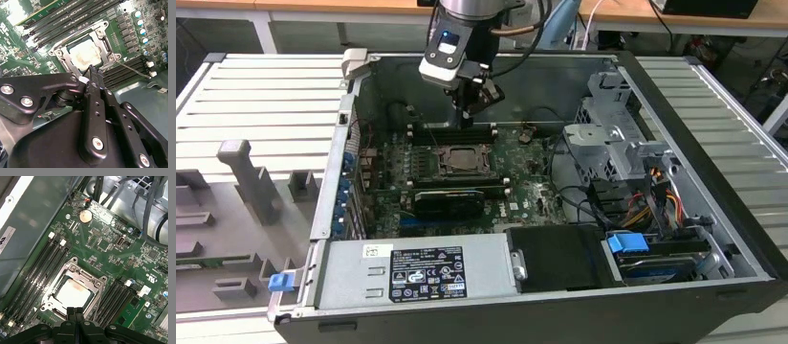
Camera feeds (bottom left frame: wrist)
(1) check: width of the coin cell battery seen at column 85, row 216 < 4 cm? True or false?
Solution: true
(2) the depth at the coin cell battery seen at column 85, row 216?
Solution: About 23.0 cm.
